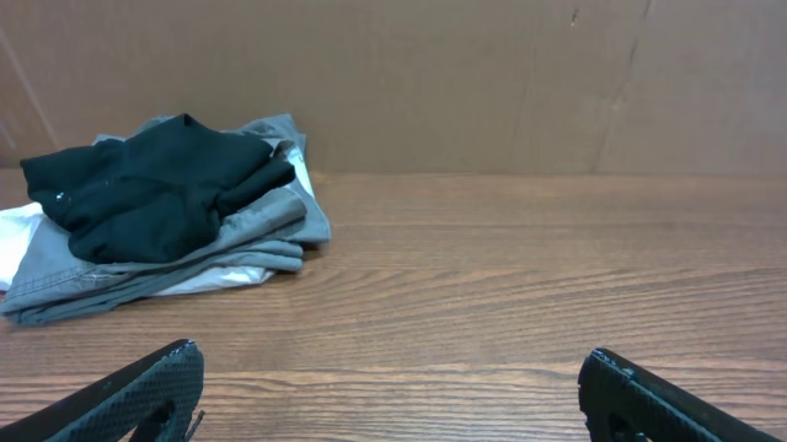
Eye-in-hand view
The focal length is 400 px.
Measured along the approach axis, the fingertips are short of the black garment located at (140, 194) by 257 mm.
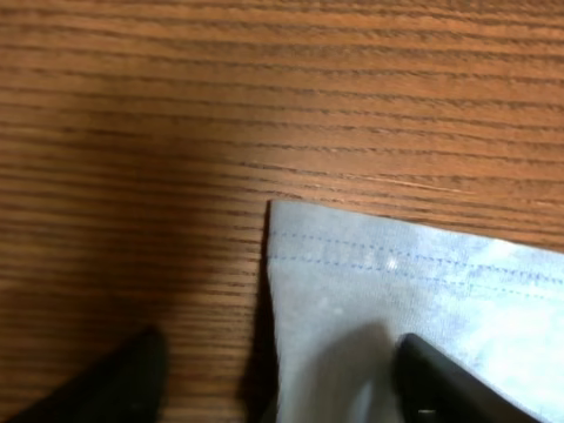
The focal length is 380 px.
Measured along the approach axis, the fingertips are short of the blue cloth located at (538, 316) by 18 mm.
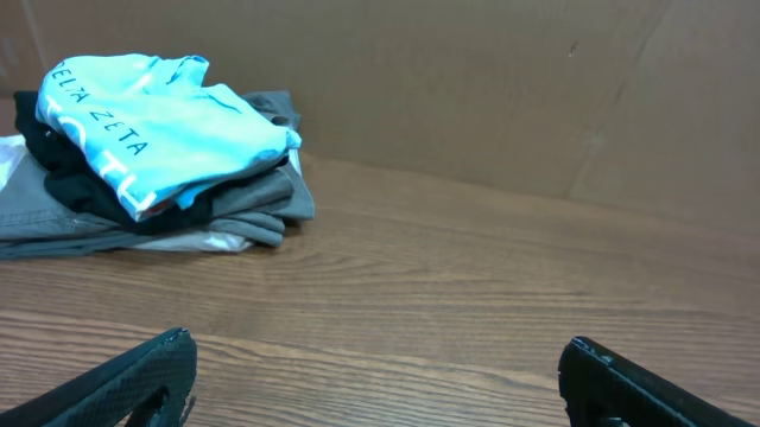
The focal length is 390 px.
Measured along the approach axis, the fingertips are short of the blue cloth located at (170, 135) by 250 mm.
